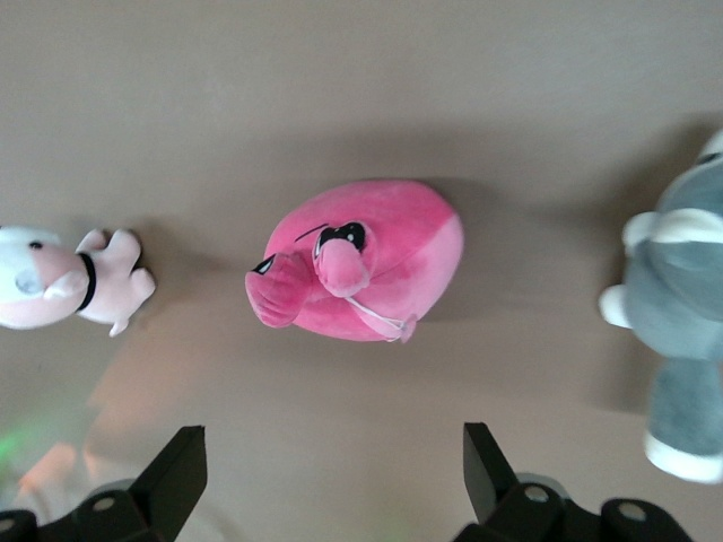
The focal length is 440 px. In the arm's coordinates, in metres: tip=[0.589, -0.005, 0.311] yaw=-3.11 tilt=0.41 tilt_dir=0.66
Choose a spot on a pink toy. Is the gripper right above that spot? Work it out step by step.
Pink toy: pixel (367, 262)
Where the gripper would land: (433, 261)
Offset right in the image ≈ -0.035 m
Offset up in the image ≈ 0.016 m
Image right, in the arm's axes = (cos(yaw), sin(yaw)) = (cos(-3.11), sin(-3.11)) = (-1.000, -0.032)
Image up, in the arm's axes = (-sin(yaw), cos(yaw)) = (0.032, -1.000)
Move = offset right × image right + offset up × image up = -0.035 × (-1.000, -0.032) + 0.016 × (0.032, -1.000) = (0.036, -0.015) m
Target = tip + move = (0.589, -0.005) + (0.036, -0.015) = (0.625, -0.020) m
Distance to move = √(0.036² + (-0.015)²) = 0.039 m
Lined up (within 0.02 m)? 0.039 ≥ 0.02, so no
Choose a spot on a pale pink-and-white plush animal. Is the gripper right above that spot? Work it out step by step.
Pale pink-and-white plush animal: pixel (64, 281)
Where the gripper would land: (433, 261)
Offset right in the image ≈ -0.369 m
Offset up in the image ≈ -0.044 m
Image right, in the arm's axes = (cos(yaw), sin(yaw)) = (cos(-3.11), sin(-3.11)) = (-1.000, -0.032)
Image up, in the arm's axes = (-sin(yaw), cos(yaw)) = (0.032, -1.000)
Move = offset right × image right + offset up × image up = -0.369 × (-1.000, -0.032) + (-0.044) × (0.032, -1.000) = (0.368, 0.056) m
Target = tip + move = (0.589, -0.005) + (0.368, 0.056) = (0.957, 0.051) m
Distance to move = √(0.368² + 0.056²) = 0.372 m
Lined up (within 0.02 m)? 0.372 ≥ 0.02, so no
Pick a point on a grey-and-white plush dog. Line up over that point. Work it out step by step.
Grey-and-white plush dog: pixel (679, 322)
Where the gripper would land: (433, 261)
Offset right in the image ≈ 0.183 m
Offset up in the image ≈ -0.036 m
Image right, in the arm's axes = (cos(yaw), sin(yaw)) = (cos(-3.11), sin(-3.11)) = (-1.000, -0.032)
Image up, in the arm's axes = (-sin(yaw), cos(yaw)) = (0.032, -1.000)
Move = offset right × image right + offset up × image up = 0.183 × (-1.000, -0.032) + (-0.036) × (0.032, -1.000) = (-0.184, 0.030) m
Target = tip + move = (0.589, -0.005) + (-0.184, 0.030) = (0.405, 0.025) m
Distance to move = √((-0.184)² + 0.030²) = 0.186 m
Lined up before the move (within 0.02 m)? 0.186 ≥ 0.02, so no
